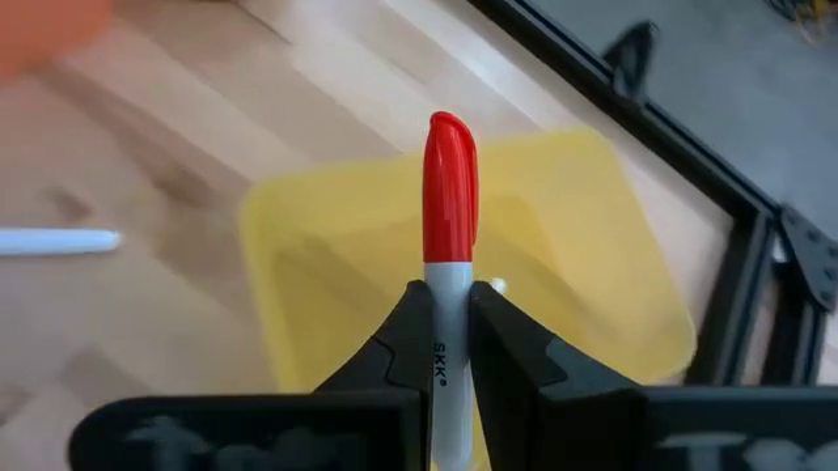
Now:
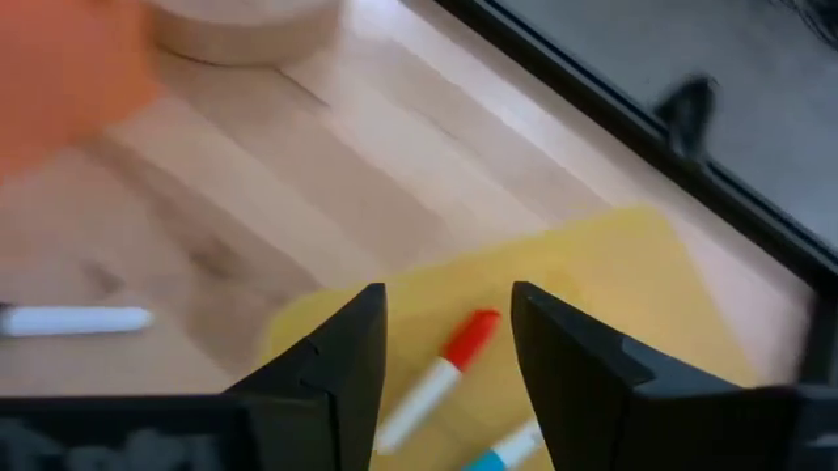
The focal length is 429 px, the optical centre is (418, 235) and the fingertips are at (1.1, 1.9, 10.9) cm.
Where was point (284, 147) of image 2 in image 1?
[247, 81]
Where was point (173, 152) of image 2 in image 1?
[133, 83]
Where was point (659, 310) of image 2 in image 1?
[599, 234]
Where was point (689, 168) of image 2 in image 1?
[630, 109]
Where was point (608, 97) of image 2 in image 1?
[559, 41]
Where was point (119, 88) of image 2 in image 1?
[69, 14]
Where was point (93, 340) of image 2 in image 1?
[65, 262]
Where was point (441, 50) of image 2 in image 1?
out of view
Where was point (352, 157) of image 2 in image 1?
[317, 94]
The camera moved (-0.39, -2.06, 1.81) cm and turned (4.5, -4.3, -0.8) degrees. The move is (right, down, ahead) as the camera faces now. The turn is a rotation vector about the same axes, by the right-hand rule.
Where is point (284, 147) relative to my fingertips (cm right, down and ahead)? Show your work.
Match in image 1: (247, 81)
Lens distortion: small
Without the rotation = (247, 81) rotated by (-4.5, 4.3, 0.8) degrees = (289, 119)
Parallax in y = 119 - 147 = -28 px
Pixels from centre = 119 - 235 = -116 px
Depth = (focal length * move down - pixels from centre * move ahead) / parallax = (429 * (-2.06) - (-116) * 1.81) / (-28) = (-883.74 - (-209.96)) / (-28) = -673.78 / (-28) = 24.1 cm
Right of the camera = (x - centre x) * depth / focal length = (284 - 418) * 24.1 / 429 = -7.5 cm
Down from the camera = (y - centre y) * depth / focal length = (147 - 235) * 24.1 / 429 = -4.9 cm
Offset = (right, down, depth) - fingertips = (-7.5, -4.9, 24.1) - (1.1, 1.9, 10.9) = (-8.6, -6.8, 13.2) cm
Would the fingertips close on that exact spot? no
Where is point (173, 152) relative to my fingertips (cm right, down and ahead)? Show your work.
Match in image 1: (133, 83)
Lens distortion: small
Without the rotation = (133, 83) rotated by (-4.5, 4.3, 0.8) degrees = (185, 122)
Parallax in y = 122 - 152 = -30 px
Pixels from centre = 122 - 235 = -113 px
Depth = (focal length * move down - pixels from centre * move ahead) / parallax = (429 * (-2.06) - (-113) * 1.81) / (-30) = (-883.74 - (-204.53)) / (-30) = -679.21 / (-30) = 22.6 cm
Right of the camera = (x - centre x) * depth / focal length = (173 - 418) * 22.6 / 429 = -12.9 cm
Down from the camera = (y - centre y) * depth / focal length = (152 - 235) * 22.6 / 429 = -4.4 cm
Offset = (right, down, depth) - fingertips = (-12.9, -4.4, 22.6) - (1.1, 1.9, 10.9) = (-14.0, -6.3, 11.7) cm
Would the fingertips close on that exact spot? no
